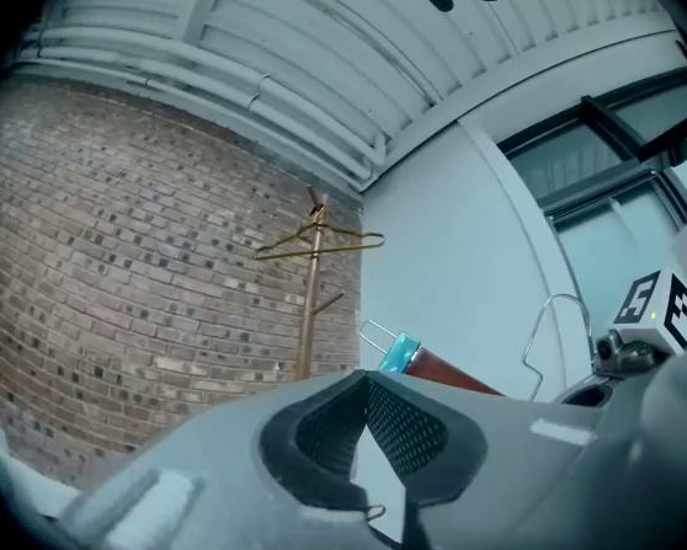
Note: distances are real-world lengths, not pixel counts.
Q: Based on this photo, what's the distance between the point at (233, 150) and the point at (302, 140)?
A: ~0.453 m.
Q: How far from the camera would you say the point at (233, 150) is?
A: ~0.991 m.
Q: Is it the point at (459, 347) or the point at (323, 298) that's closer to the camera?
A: The point at (459, 347).
